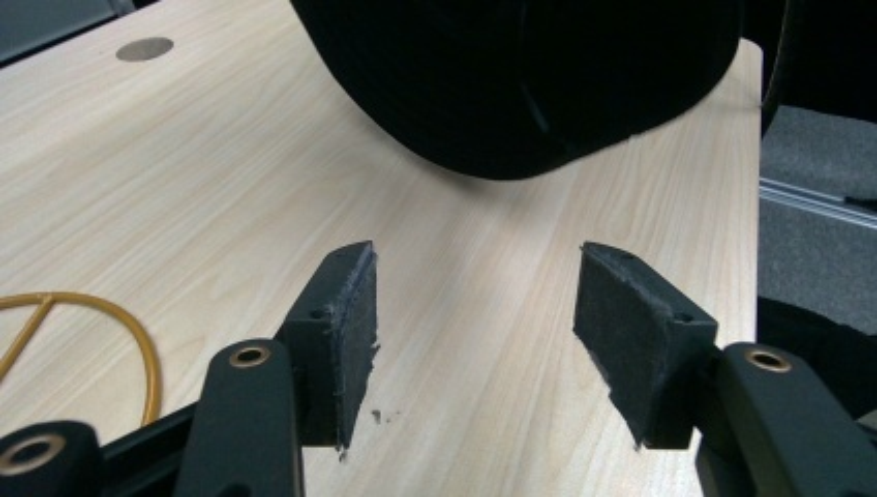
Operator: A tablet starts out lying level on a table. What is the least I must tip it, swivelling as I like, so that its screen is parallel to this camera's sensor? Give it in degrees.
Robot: 41
